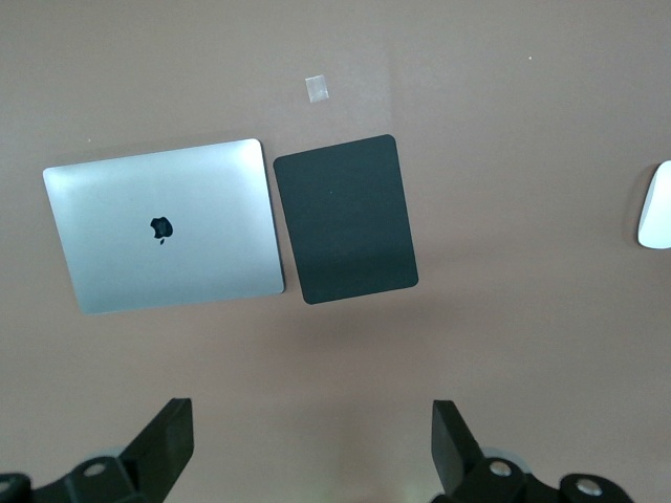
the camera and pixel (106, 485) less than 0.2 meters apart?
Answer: yes
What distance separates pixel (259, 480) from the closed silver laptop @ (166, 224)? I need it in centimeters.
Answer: 42.8 centimeters
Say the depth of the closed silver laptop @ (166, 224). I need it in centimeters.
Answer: 55.0 centimeters
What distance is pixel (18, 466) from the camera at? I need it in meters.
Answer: 0.663 meters
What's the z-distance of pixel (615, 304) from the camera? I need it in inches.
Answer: 21.8 inches
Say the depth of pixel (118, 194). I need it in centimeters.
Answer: 54.4 centimeters
